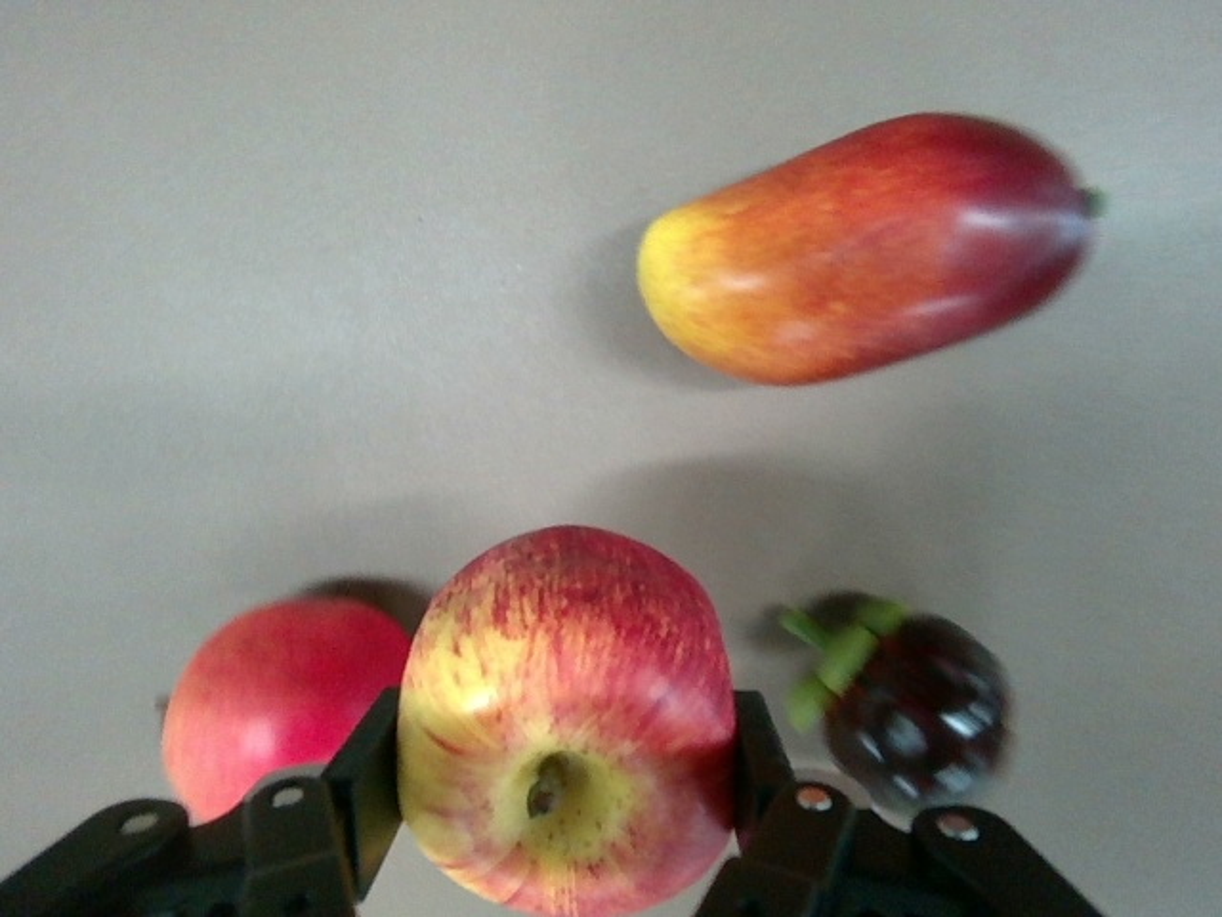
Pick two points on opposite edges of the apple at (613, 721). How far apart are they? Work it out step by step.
Real span ≈ 6.2 cm
Edge pixels: (400, 721), (734, 721)
Apparent span = 734 − 400 = 334 px
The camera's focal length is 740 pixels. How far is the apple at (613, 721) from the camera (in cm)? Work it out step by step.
Distance = focal length × real span / apparent span = 740 × 6.2 / 334 = 13.7 cm
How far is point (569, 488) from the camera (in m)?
0.26
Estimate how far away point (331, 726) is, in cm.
21.3
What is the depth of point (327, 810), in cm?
10.9
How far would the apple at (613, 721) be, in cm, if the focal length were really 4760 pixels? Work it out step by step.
Distance = focal length × real span / apparent span = 4760 × 6.2 / 334 = 88.4 cm
